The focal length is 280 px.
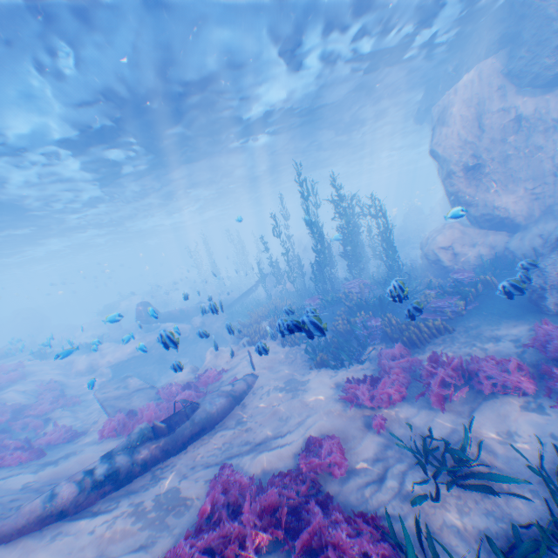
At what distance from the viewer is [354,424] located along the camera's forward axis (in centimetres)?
722

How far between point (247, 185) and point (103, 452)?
102ft

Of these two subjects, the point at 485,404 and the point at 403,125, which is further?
the point at 403,125

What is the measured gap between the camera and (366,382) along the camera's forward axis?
8.52m

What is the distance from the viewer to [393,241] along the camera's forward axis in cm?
2961

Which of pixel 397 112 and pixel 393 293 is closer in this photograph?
pixel 393 293

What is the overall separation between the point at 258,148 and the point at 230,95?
8.94 m

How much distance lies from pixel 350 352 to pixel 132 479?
7.93 m

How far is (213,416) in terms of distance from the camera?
29.0 feet

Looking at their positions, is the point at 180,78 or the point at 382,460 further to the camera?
the point at 180,78

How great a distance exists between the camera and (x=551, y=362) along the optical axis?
6336 millimetres

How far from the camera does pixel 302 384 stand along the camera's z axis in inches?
388

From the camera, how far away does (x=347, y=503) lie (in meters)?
5.23

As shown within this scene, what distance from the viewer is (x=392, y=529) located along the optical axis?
4.43m

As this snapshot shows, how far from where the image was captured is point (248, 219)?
73438 millimetres

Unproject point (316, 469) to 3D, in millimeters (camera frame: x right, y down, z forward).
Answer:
(819, 4116, 6027)

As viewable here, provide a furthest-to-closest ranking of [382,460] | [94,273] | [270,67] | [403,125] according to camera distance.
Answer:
[94,273], [403,125], [270,67], [382,460]

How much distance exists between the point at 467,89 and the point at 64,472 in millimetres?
22277

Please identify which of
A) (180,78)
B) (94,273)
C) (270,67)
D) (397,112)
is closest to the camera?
(180,78)

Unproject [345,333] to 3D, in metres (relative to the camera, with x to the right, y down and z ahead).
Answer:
(2.98, 2.43, 12.45)

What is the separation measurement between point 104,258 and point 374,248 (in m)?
68.8

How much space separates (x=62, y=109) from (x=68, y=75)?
7.37 feet

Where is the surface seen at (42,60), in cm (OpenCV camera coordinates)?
(-771, -711, 909)
